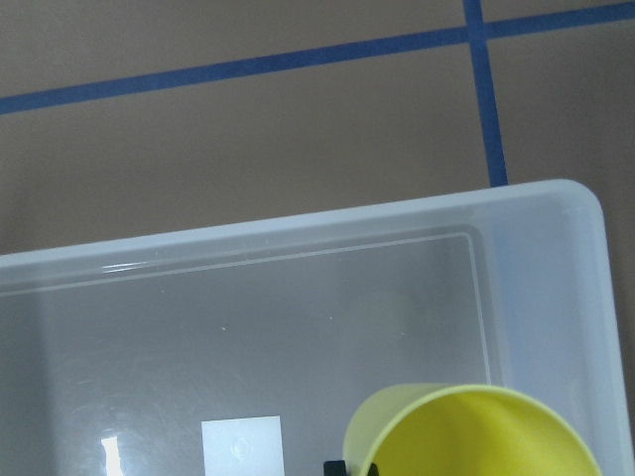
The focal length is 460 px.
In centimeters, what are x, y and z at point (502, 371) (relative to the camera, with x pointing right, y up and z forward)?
(10.3, -7.3, 25.7)

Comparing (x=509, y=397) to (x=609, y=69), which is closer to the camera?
(x=509, y=397)

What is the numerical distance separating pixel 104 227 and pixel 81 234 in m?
0.014

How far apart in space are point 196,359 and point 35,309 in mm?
99

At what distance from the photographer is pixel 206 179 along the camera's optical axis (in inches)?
10.49

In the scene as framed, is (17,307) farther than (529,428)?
Yes

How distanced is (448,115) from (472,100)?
0.63 inches

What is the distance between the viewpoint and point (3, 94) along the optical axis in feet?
0.885

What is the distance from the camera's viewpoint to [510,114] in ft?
0.860

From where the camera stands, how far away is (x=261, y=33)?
266 millimetres

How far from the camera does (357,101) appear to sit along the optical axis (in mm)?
264

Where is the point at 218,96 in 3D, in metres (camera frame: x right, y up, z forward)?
(-0.057, 0.083, 0.266)

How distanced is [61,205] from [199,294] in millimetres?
96

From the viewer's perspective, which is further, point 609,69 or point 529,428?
point 609,69

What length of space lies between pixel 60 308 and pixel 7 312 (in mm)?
32

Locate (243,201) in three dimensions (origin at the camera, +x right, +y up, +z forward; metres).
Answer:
(-0.043, 0.022, 0.266)

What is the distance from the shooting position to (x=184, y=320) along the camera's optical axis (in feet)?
0.871

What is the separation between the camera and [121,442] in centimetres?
26.5

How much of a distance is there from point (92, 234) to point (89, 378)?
8.3 centimetres

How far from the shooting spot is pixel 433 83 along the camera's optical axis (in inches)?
10.37

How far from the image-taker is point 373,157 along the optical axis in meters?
0.264
